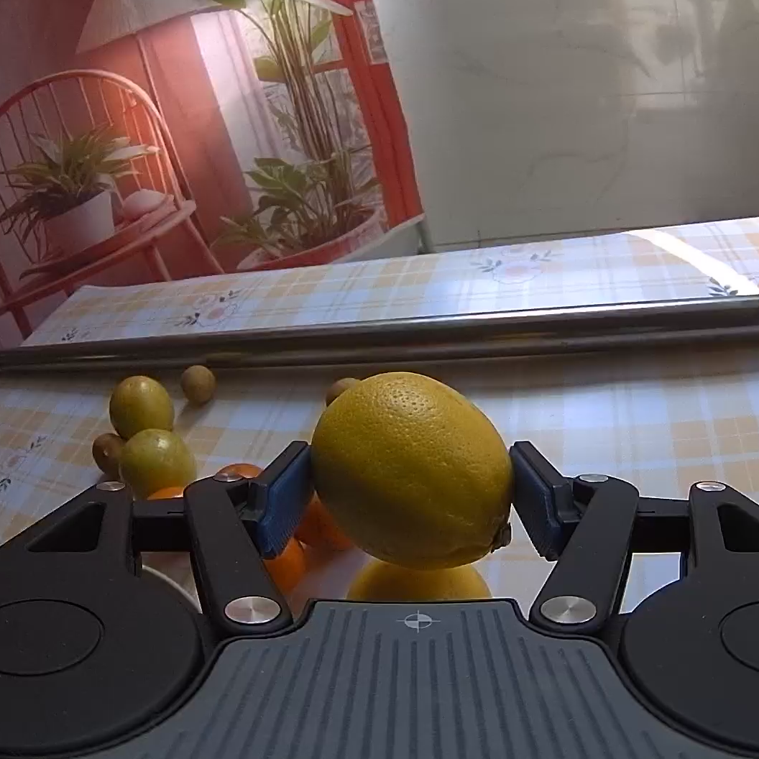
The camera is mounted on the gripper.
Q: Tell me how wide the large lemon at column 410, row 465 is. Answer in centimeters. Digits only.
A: 4.7
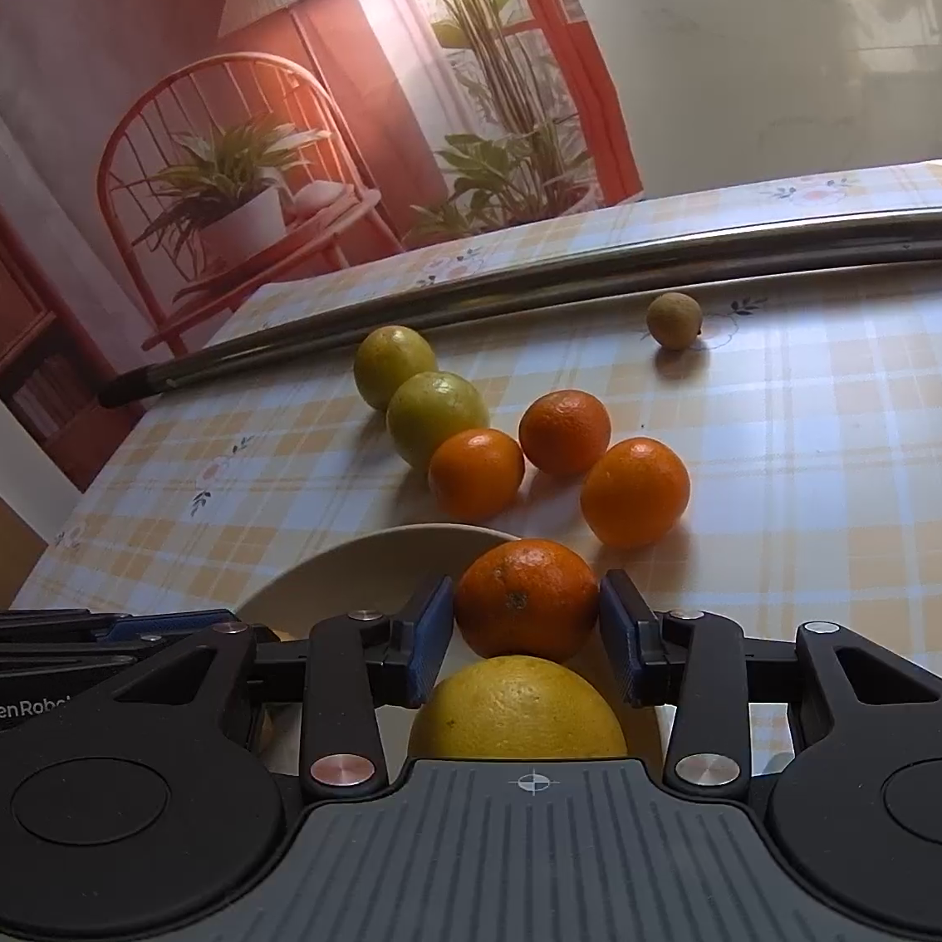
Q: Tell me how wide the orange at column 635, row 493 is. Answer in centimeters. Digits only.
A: 3.8
